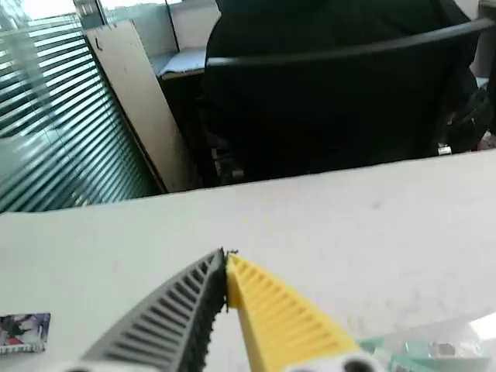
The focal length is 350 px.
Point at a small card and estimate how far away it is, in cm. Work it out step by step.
Position in the image: (23, 327)
Opposite edges: (25, 314), (25, 352)
Size in the image = 352 - 314 = 38 px
Real size ≈ 4.0 cm
Depth = focal length * real size / size in the image = 350 * 4.0 / 38 = 36.8 cm
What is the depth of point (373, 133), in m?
0.702
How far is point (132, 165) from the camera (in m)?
1.180
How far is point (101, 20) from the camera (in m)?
1.141
